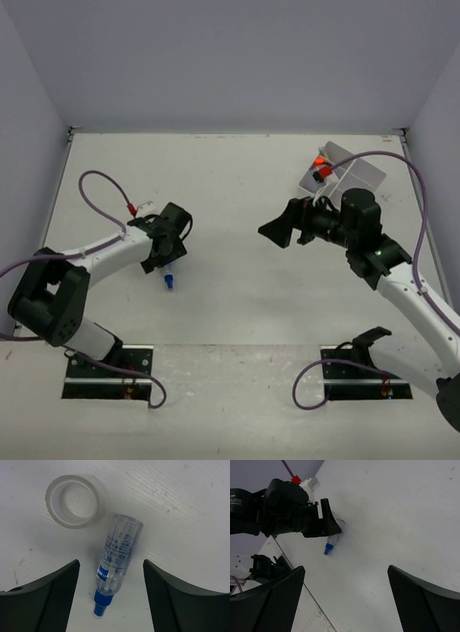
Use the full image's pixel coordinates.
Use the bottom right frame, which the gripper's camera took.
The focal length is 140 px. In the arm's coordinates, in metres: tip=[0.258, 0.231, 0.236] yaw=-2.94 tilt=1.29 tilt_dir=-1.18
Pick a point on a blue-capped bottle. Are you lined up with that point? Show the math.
Blue-capped bottle: pixel (331, 543)
Spot straight below the gripper: (402, 584)
Offset right in the picture ≈ -0.204 m
Offset up in the picture ≈ 0.145 m
Picture right, in the arm's axes = (cos(yaw), sin(yaw)) = (cos(-2.94), sin(-2.94)) = (-0.980, -0.200)
Picture up, in the arm's axes = (-sin(yaw), cos(yaw)) = (0.200, -0.980)
Move = offset right * picture right + offset up * picture up = -0.204 * (-0.980, -0.200) + 0.145 * (0.200, -0.980) = (0.229, -0.101) m
New position = tip + move = (0.258, 0.231) + (0.229, -0.101) = (0.487, 0.130) m
Distance to move = sqrt(0.229^2 + (-0.101)^2) = 0.250 m
Lined up (within 0.02 m)? 0.250 >= 0.02, so no
